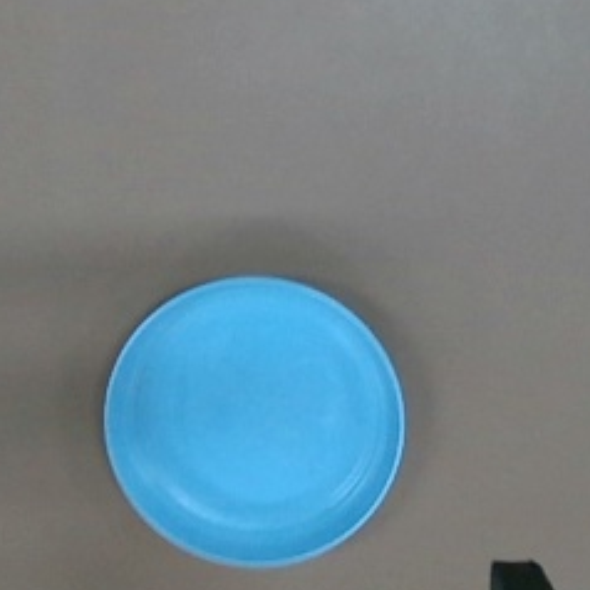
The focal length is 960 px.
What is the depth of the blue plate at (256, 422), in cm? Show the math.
Real size ≈ 19.9 cm
Opposite edges: (105, 421), (405, 421)
Size in the image = 405 - 105 = 300 px
Depth = focal length * real size / size in the image = 960 * 19.9 / 300 = 63.7 cm
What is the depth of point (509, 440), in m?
0.652
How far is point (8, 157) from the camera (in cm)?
64.1
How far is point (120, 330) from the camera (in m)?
0.654
